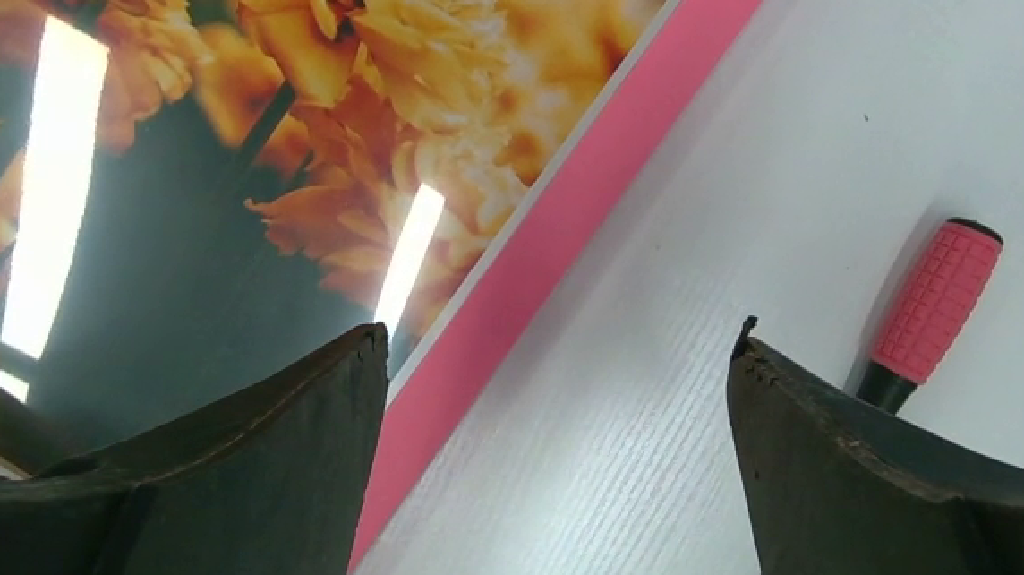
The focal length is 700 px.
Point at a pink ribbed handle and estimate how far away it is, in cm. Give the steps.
Location: (944, 287)
Opposite edges: (894, 372), (980, 223)
Apparent size = √((980 - 894)² + (372 - 223)²) = 172 px
Actual size ≈ 5.6 cm
Distance from the camera = focal length · actual size / apparent size = 700 · 5.6 / 172 = 22.8 cm
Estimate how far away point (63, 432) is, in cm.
24.2
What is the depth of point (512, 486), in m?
0.243
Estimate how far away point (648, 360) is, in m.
0.241
